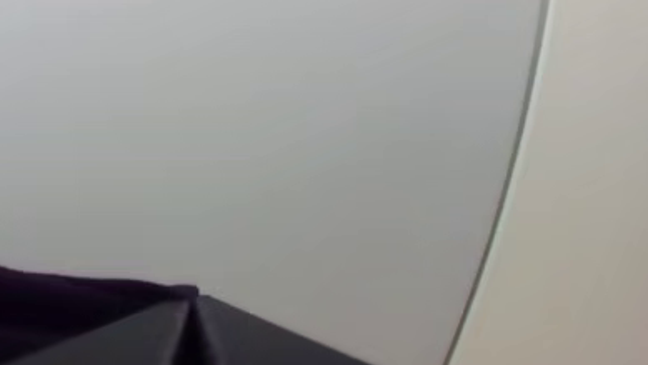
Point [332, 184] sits 0.742 m from the camera.
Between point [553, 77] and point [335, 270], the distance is 0.485 m.
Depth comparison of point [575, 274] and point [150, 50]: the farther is point [575, 274].
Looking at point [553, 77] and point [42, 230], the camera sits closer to point [42, 230].
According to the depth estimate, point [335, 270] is 0.762 m from the camera.
